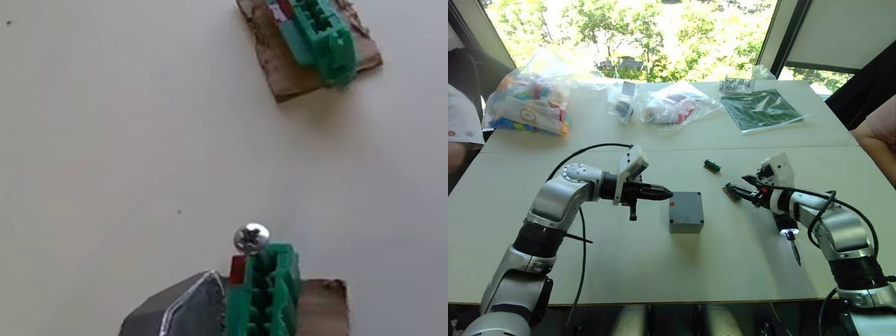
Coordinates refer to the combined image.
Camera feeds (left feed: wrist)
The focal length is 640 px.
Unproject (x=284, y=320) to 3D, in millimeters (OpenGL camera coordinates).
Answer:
(11, -28, -113)

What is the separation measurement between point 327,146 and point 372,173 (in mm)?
13

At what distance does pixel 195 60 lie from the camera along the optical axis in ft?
0.558

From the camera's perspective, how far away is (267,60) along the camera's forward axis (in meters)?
0.163

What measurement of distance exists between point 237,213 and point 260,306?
0.029 meters

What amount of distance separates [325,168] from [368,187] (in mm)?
11

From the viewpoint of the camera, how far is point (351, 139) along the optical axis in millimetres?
147

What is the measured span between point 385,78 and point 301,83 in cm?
2.0

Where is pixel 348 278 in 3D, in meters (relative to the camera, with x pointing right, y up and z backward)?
(0.025, -0.022, -0.126)

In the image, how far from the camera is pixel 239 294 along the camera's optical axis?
11.4 cm

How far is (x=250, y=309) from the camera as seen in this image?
0.369 ft

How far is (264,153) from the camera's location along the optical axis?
0.489 ft

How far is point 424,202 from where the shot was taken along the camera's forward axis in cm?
13.3

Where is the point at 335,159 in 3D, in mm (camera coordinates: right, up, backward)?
(25, 2, -144)

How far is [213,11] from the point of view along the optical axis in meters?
0.179

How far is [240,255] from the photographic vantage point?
0.122 metres
